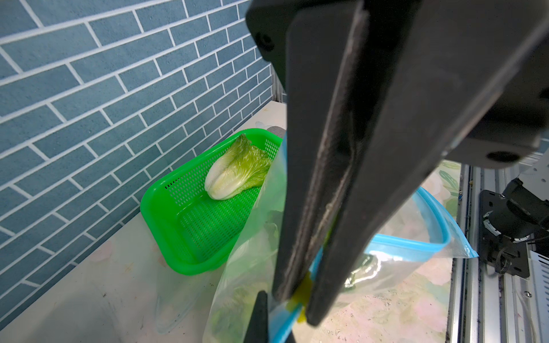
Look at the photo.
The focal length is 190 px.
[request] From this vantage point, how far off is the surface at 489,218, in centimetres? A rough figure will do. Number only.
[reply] 42
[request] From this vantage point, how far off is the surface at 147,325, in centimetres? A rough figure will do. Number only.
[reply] 37
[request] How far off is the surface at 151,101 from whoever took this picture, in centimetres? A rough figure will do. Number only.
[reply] 47
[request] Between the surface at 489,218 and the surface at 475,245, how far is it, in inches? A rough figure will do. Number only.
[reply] 3
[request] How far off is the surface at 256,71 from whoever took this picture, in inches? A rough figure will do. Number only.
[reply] 29
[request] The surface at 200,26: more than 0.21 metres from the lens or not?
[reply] yes
